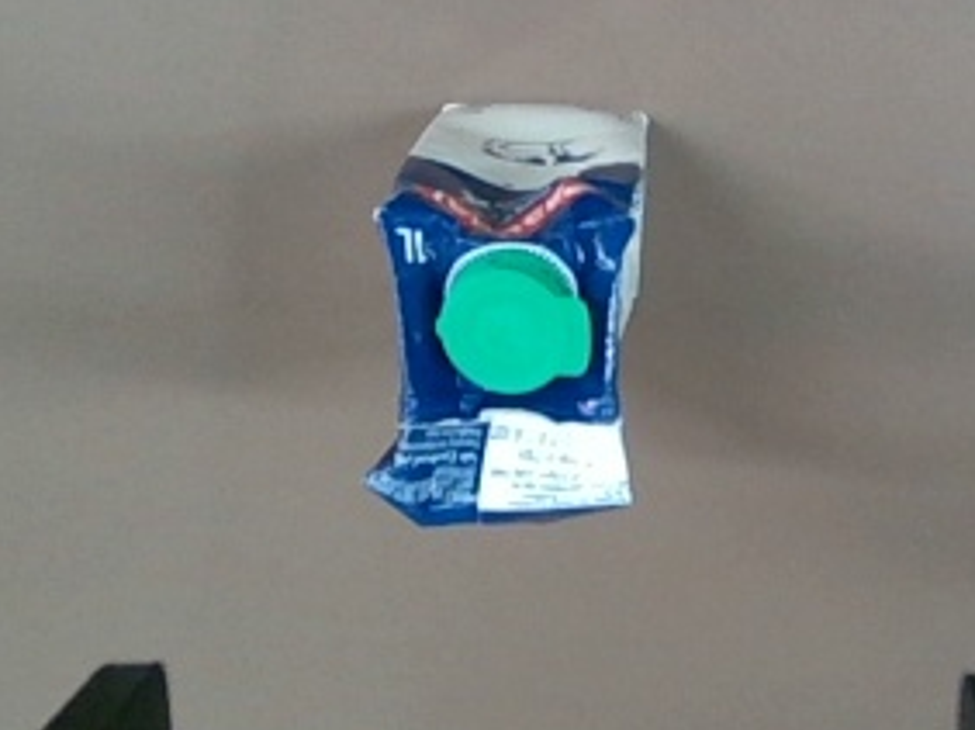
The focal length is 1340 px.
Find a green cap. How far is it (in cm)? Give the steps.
Pixel: (513, 326)
Edges: (440, 320), (589, 320)
Apparent size = 589 - 440 = 149 px
True size ≈ 3.5 cm
Distance = focal length × true size / apparent size = 1340 × 3.5 / 149 = 31.5 cm
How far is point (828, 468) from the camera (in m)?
0.512
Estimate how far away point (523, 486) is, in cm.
33.0
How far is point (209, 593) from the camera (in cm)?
51.7
